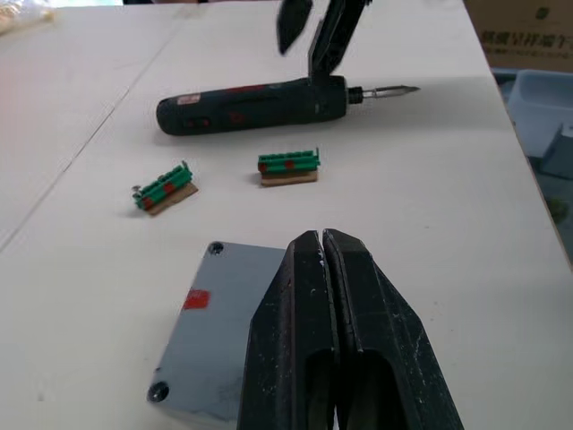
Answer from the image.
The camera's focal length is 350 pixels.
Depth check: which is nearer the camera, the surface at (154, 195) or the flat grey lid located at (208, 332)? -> the flat grey lid located at (208, 332)
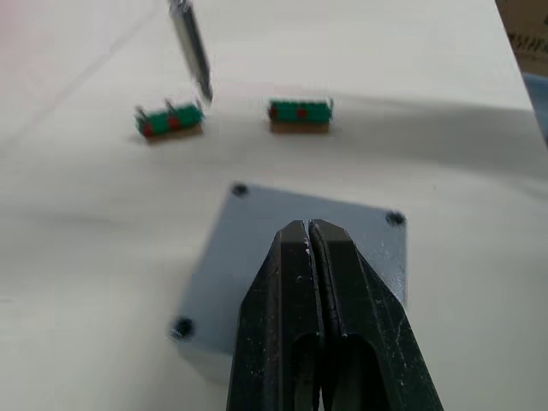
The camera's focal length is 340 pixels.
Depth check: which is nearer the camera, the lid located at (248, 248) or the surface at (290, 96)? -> the lid located at (248, 248)
